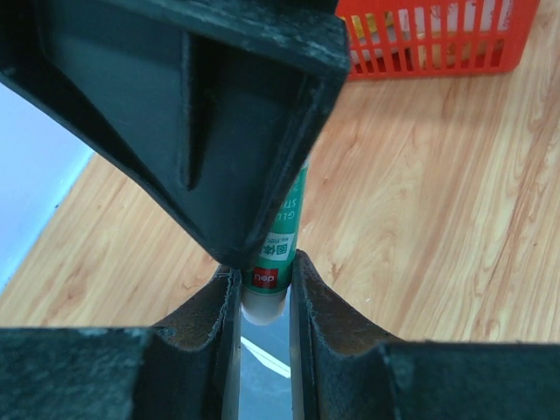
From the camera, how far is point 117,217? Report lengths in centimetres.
56.6
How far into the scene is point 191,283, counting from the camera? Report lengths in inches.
18.0
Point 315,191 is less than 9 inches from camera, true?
No.
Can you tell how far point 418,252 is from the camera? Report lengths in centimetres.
36.9
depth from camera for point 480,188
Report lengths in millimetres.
373
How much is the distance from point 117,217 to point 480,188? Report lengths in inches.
19.0
